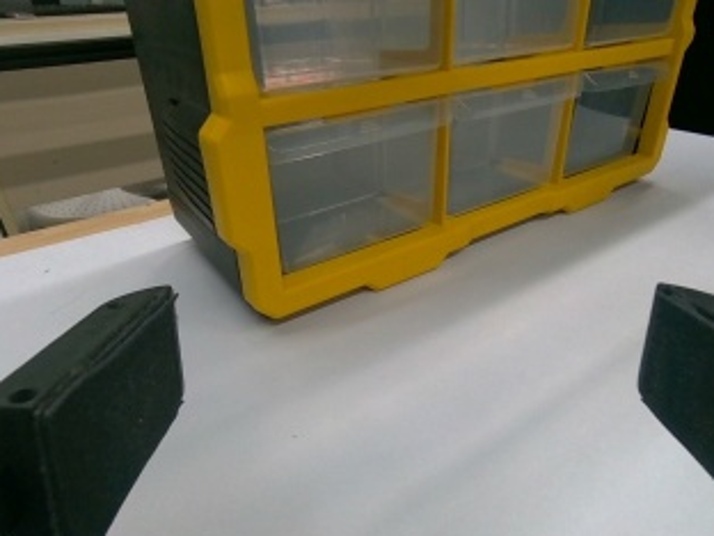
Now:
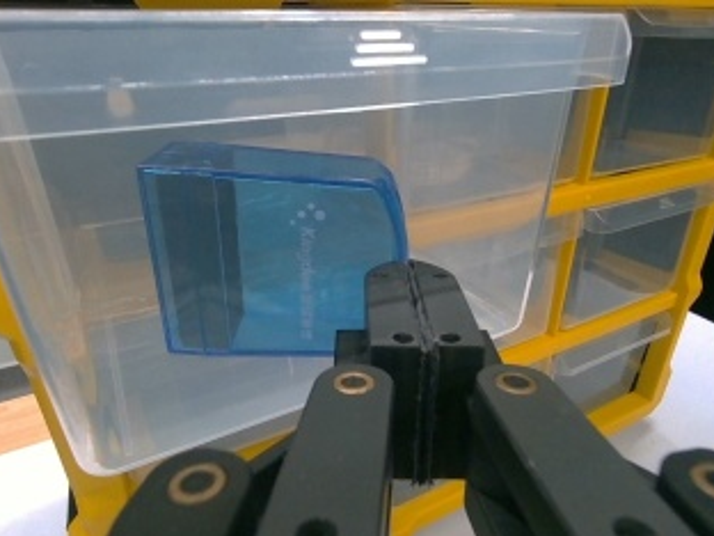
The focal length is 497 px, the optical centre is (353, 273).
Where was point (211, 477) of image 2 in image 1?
on the gripper
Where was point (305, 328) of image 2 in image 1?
out of view
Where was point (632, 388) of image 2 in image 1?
[634, 151]
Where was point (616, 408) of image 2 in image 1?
[623, 164]
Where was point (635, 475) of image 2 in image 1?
on the gripper
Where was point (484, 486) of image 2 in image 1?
on the gripper
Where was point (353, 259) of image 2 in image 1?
out of view
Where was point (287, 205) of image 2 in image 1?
out of view
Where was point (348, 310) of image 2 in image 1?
out of view
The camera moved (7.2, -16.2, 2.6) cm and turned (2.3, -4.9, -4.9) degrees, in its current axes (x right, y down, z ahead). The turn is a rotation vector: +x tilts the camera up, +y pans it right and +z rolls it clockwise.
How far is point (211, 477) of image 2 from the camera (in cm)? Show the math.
In image 1: it moves with the camera, so can't triangulate
Depth by eye: about 6.0 cm
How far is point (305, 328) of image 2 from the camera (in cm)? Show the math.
In image 1: out of view, so can't triangulate
Depth by eye: about 15.1 cm
